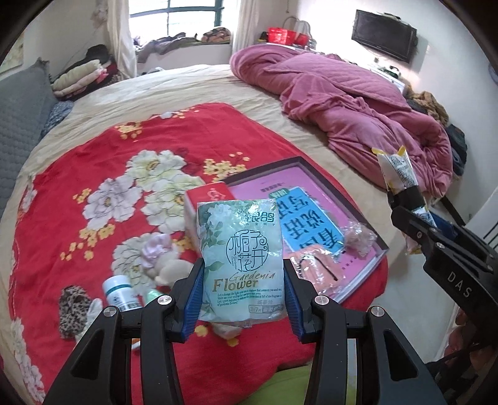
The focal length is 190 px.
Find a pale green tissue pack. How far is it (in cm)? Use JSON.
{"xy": [241, 258], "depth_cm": 10.6}
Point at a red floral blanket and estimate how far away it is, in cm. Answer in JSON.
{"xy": [93, 174], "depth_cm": 40.0}
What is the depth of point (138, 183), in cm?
39.3
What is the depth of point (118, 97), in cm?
82.6
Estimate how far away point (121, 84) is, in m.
1.018
